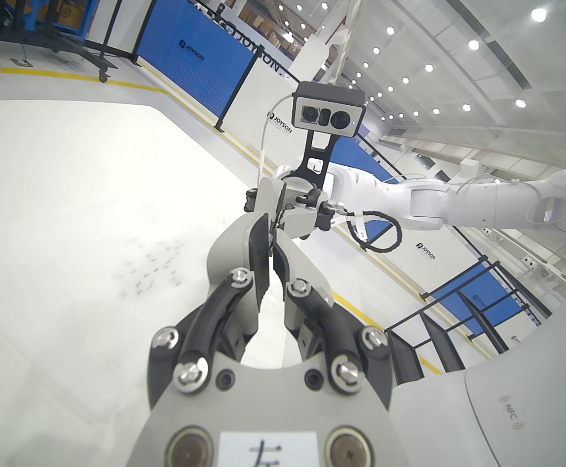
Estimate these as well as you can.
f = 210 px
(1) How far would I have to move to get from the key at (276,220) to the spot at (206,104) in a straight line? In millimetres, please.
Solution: Roughly 3427 mm in a straight line.
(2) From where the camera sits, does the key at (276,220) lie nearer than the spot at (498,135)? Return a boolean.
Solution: true
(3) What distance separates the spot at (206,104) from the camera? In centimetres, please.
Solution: About 290.3 cm.
